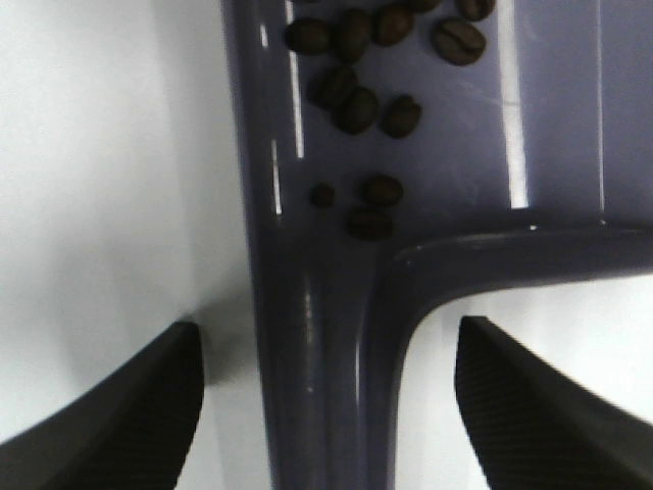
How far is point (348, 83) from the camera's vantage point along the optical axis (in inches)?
4.47

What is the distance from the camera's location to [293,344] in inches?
5.33

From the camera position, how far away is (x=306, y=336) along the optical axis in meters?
0.135

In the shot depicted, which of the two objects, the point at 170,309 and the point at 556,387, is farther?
the point at 170,309

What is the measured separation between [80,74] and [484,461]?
116mm

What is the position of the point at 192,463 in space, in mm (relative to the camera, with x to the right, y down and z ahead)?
(-39, 70, 148)

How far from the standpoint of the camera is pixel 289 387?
0.139 m

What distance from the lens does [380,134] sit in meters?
0.121

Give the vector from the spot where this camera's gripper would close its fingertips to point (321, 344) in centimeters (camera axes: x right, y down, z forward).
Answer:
(-0.1, 0.1, 1.5)

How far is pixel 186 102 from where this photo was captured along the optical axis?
0.110 m

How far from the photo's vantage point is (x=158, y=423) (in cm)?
9.4

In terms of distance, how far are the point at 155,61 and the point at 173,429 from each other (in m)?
0.075

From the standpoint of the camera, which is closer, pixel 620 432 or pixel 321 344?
pixel 620 432

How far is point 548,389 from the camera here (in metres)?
0.086

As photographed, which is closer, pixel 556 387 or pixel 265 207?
pixel 556 387

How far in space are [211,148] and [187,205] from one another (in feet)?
0.050

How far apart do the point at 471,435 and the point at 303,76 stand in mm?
88

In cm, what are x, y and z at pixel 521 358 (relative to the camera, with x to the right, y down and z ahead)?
(3.8, 2.6, 9.7)

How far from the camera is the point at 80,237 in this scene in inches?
4.70

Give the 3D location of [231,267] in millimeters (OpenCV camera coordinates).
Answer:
(-24, 11, 128)

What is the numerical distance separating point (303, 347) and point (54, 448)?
74 millimetres

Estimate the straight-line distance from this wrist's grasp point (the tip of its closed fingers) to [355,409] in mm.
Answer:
32

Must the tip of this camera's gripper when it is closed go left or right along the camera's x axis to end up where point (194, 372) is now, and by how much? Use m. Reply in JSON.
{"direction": "left", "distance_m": 0.030}
